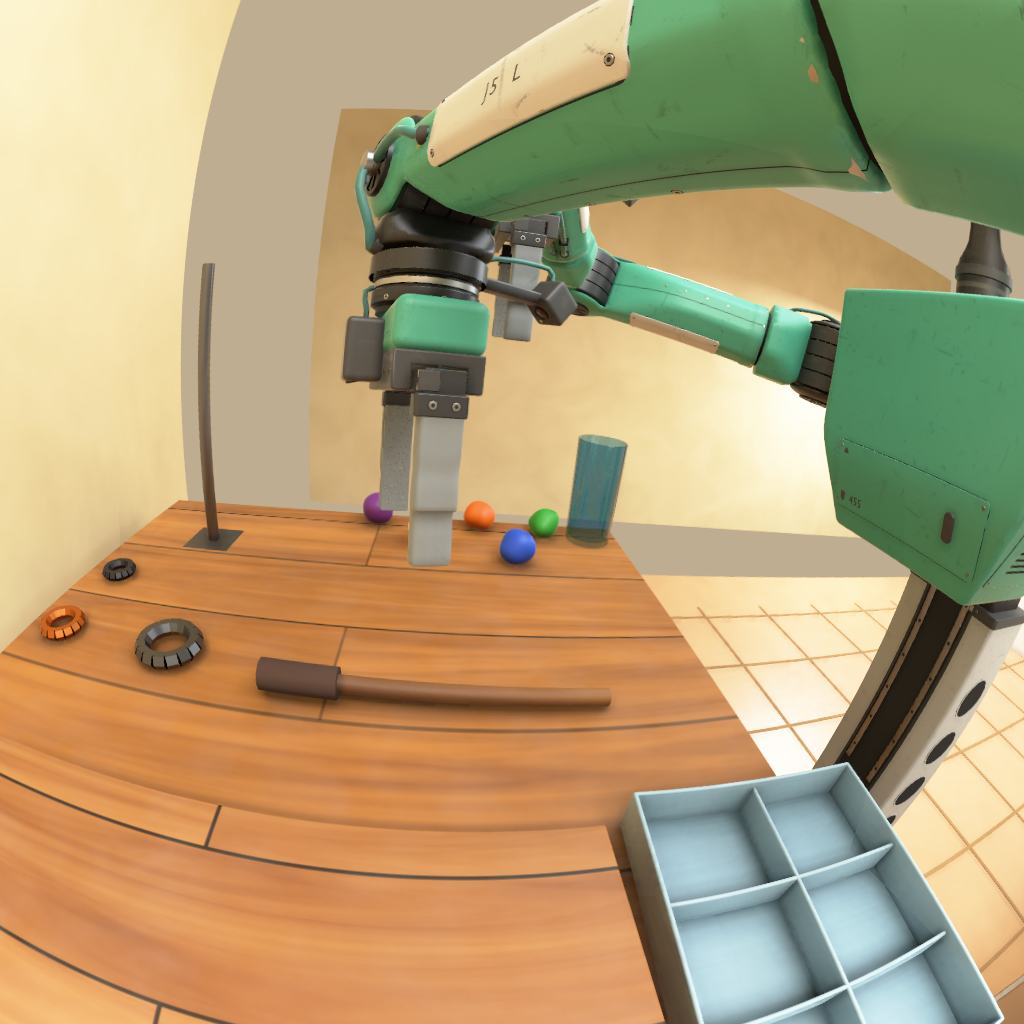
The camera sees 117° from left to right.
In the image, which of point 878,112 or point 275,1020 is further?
point 275,1020

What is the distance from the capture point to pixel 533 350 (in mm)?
2975

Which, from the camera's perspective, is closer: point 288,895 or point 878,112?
point 878,112

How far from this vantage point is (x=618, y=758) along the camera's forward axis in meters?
0.337

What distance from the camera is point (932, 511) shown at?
37.7cm

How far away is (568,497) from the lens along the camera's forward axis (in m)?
3.352

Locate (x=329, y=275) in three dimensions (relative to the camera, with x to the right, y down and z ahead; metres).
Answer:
(-1.106, -1.433, 2.659)

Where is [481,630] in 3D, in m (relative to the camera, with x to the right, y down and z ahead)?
(-0.030, 0.117, 0.482)

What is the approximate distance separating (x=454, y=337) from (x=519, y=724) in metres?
0.285

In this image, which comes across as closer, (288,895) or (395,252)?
(288,895)

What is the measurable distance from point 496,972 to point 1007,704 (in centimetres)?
306.2

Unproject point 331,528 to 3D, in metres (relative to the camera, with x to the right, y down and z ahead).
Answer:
(-0.250, 0.023, 0.663)

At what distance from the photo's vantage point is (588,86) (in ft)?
0.337

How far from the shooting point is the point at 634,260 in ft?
9.261

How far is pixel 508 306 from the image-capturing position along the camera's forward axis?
354 mm

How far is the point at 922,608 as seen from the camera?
0.542m

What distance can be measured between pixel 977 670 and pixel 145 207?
1.361 meters

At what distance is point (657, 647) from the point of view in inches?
19.01

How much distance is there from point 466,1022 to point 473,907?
0.060 m

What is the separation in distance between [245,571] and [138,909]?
1.406 ft

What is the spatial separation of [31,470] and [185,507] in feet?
0.908

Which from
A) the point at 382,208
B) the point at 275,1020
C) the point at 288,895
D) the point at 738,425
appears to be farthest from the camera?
the point at 738,425

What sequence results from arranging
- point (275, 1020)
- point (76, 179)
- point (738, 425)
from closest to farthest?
point (275, 1020) → point (76, 179) → point (738, 425)
